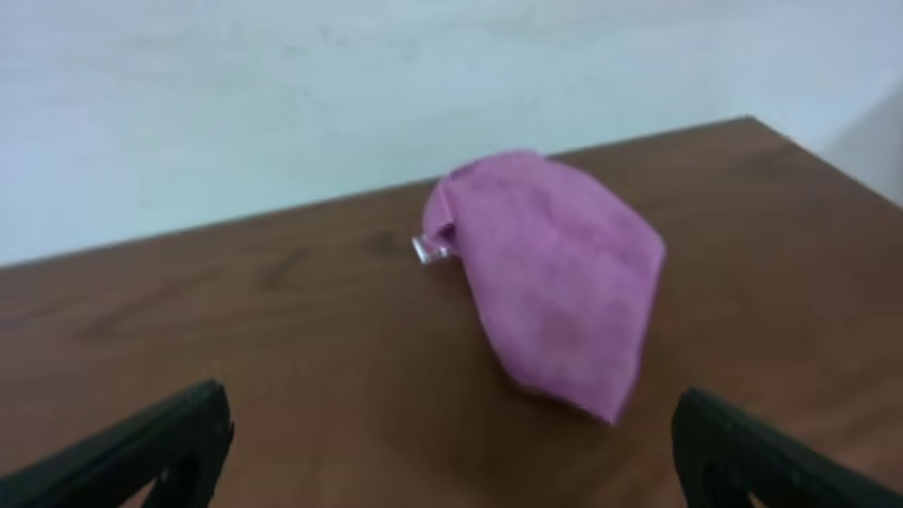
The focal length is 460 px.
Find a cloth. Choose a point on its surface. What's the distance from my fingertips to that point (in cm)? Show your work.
Where the fingertips would meet: pixel (446, 420), depth: about 9.5 cm
Cloth: pixel (558, 284), depth: about 34.2 cm
Ahead = object depth - fingertip depth = 34.2 - 9.5 = 24.7 cm
Right of the fingertips: about 8.3 cm
Down from the fingertips: about -1.1 cm
Distance = sqrt(ahead^2 + right^2 + down^2) = sqrt(24.7^2 + 8.3^2 + (-1.1)^2) = 26.1 cm
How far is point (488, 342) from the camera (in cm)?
32.3
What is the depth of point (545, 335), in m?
0.309
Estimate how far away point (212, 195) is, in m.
0.437
